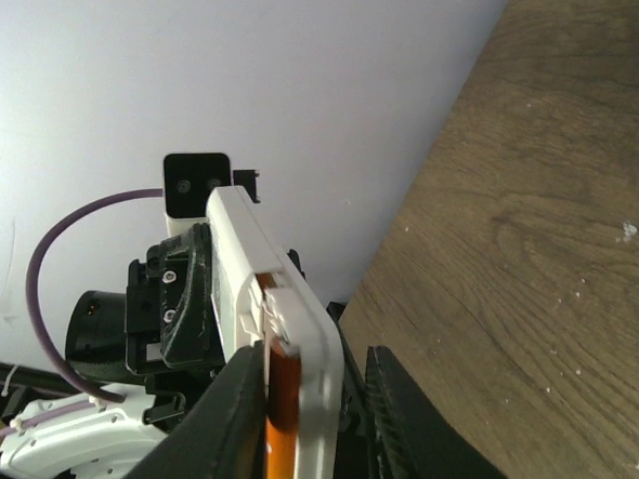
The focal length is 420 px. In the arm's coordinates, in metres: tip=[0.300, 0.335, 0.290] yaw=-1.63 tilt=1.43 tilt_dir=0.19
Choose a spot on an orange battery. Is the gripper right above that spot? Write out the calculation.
Orange battery: pixel (285, 359)
Where the gripper would land: (331, 371)
Gap right in the picture: about 0.002 m
Gap up in the picture: about -0.002 m
Picture right, in the arm's axes = (cos(yaw), sin(yaw)) = (cos(-1.63), sin(-1.63)) = (-0.059, -0.998)
Picture up, in the arm's axes = (-sin(yaw), cos(yaw)) = (0.998, -0.059)
Move = gap right * picture right + gap up * picture up = 0.002 * (-0.059, -0.998) + (-0.002) * (0.998, -0.059) = (-0.002, -0.002) m
Goal = tip + move = (0.300, 0.335) + (-0.002, -0.002) = (0.298, 0.333) m
Length of the move = sqrt((-0.002)^2 + (-0.002)^2) = 0.003 m
Lined up (within 0.02 m)? 0.003 < 0.02, so yes
